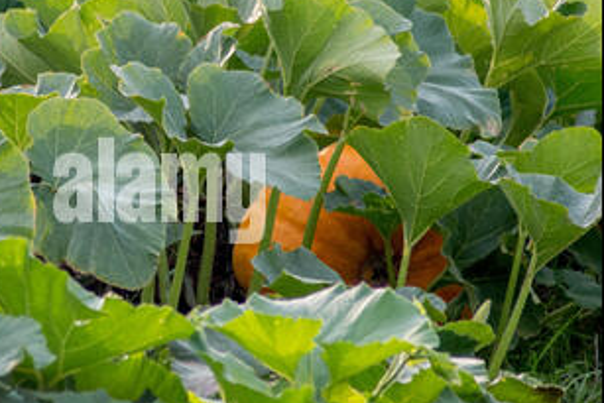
Is the plant stem at (323, 185) at less than 7 m from the camera?
Yes.
Work out how much farther pixel (540, 83) lies from the camera than the large green leaf at (63, 305) does. Report lengths in meters.
1.04
Estimate the camera's range to the orange pumpkin. Report lengths in meters.
3.96
How far into the scene is the pumpkin leaf at (97, 191), counting from the camera? Report lengths in meters.
3.17
Kindly provide the distance between pixel (540, 83) and the large green leaf at (63, 305). Report lengths in meters.
1.36
